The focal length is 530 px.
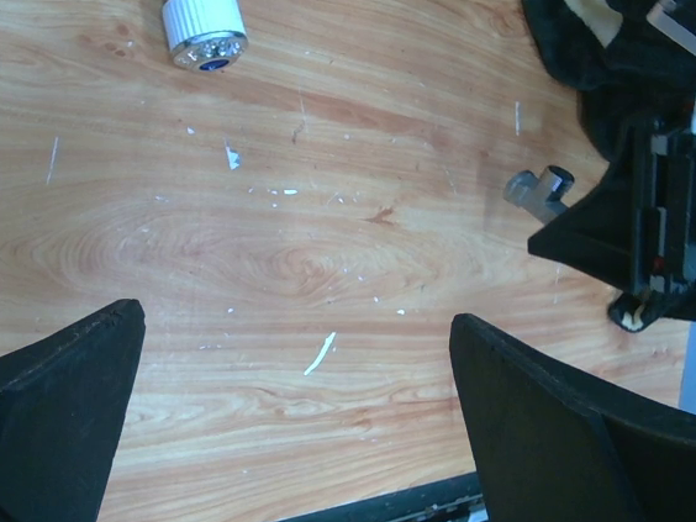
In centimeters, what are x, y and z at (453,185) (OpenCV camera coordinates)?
(7.7, -5.6, 40.3)

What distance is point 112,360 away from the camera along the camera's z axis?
0.124 metres

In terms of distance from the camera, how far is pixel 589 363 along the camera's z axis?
1.804 feet

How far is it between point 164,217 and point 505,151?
281 mm

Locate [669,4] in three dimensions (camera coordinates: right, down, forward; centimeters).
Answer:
(15.0, -12.1, 26.1)

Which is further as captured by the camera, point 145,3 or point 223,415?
point 223,415

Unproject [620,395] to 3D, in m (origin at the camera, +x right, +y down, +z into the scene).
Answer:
(0.046, 0.023, 0.095)

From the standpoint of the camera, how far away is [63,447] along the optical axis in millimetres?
98

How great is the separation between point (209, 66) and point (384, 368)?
23.3 cm

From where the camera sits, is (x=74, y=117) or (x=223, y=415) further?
(x=223, y=415)

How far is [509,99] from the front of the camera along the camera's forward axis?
16.93 inches

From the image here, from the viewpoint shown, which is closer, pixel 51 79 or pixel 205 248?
pixel 51 79

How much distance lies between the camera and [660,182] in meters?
0.283

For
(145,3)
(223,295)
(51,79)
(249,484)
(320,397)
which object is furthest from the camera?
(320,397)

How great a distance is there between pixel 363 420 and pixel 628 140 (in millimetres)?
237

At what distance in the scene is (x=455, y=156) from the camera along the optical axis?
0.402 m

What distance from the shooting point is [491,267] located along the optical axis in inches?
17.35

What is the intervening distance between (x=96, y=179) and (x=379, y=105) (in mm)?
187

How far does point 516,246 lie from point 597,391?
1.231ft

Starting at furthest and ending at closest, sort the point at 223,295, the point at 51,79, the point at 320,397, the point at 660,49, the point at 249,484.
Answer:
the point at 660,49, the point at 320,397, the point at 249,484, the point at 223,295, the point at 51,79

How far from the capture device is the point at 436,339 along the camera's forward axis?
0.411 meters

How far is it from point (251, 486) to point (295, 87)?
0.245 m

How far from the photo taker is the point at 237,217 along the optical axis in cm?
30.0
